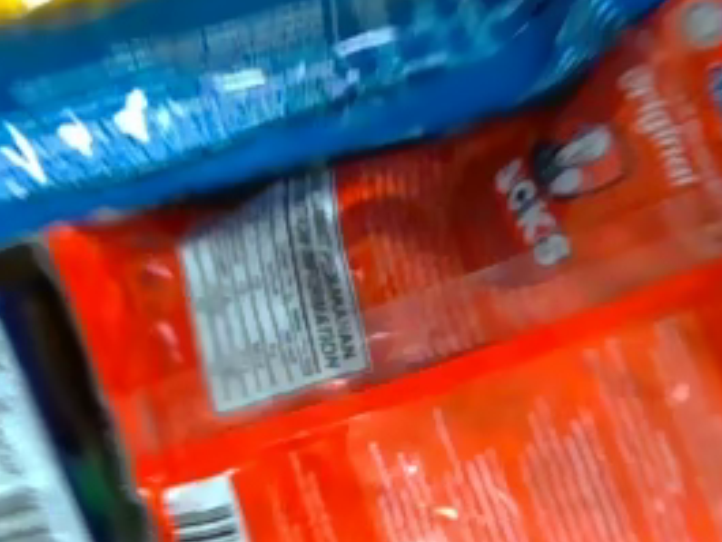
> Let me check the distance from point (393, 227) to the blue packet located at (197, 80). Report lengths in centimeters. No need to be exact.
4cm.
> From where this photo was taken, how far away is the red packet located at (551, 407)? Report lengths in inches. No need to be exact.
6in.
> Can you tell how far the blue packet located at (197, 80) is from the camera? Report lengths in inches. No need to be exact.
6in.
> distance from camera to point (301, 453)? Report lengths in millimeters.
151mm.
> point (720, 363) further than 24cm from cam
No.
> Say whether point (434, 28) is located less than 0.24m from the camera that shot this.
Yes.
